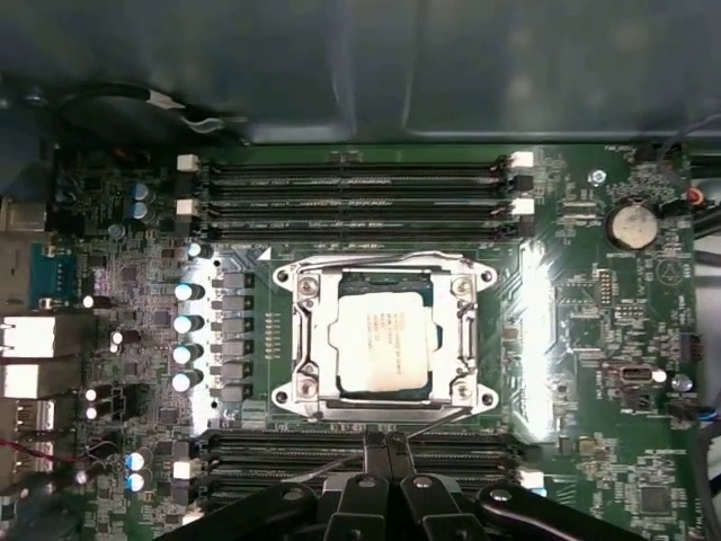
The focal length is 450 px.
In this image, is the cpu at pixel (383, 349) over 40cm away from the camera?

No

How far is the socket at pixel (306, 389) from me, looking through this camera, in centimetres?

20.1cm

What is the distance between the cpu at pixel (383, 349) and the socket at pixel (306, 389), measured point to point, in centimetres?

3.9cm

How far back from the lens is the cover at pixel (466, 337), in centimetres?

19.9cm

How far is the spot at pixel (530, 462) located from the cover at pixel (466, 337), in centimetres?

5.7cm

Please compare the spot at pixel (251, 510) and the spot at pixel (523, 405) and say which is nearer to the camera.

The spot at pixel (251, 510)

